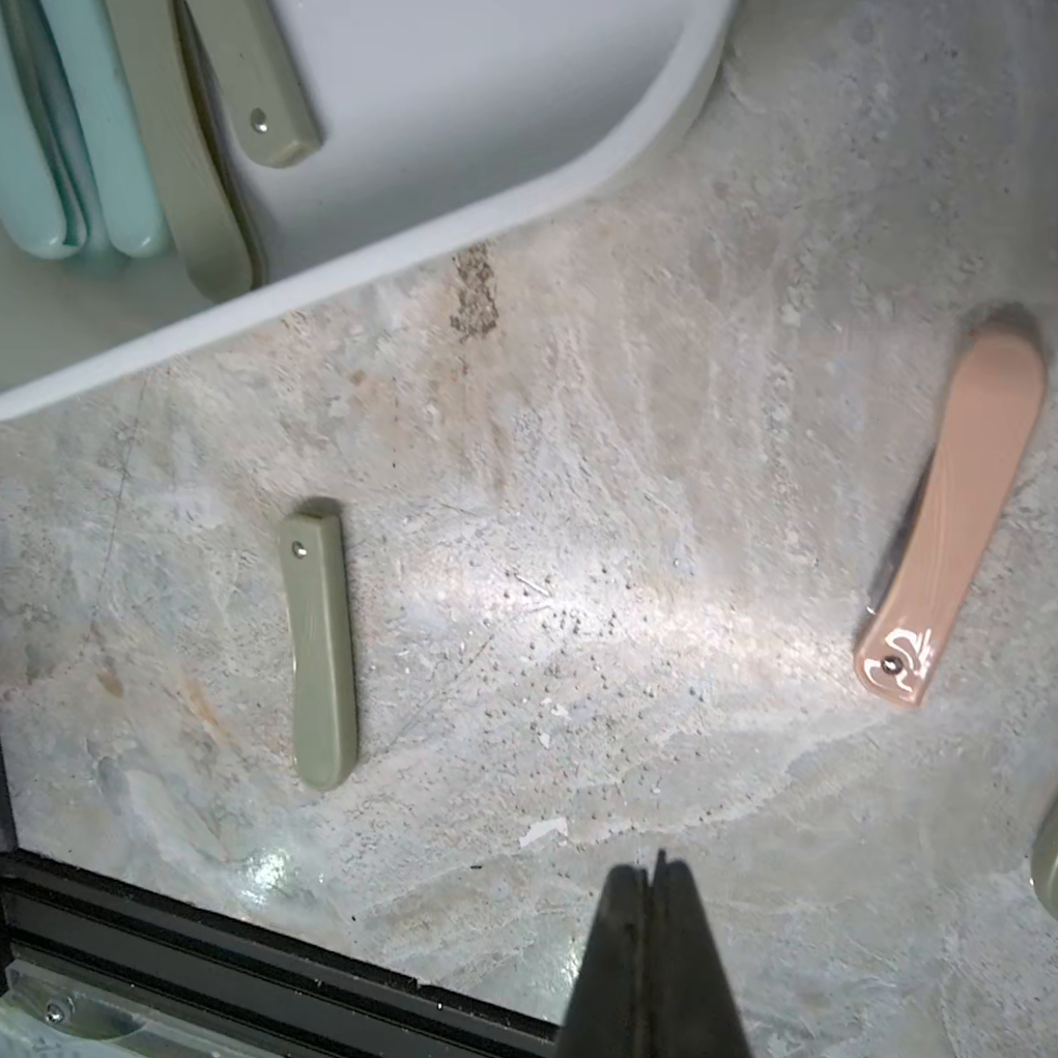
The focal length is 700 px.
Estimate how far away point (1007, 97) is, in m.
0.164
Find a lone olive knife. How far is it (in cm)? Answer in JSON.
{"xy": [324, 644], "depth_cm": 24.0}
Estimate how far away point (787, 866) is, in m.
0.233
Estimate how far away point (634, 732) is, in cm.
23.1
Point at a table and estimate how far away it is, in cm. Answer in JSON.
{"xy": [594, 584], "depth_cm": 22.0}
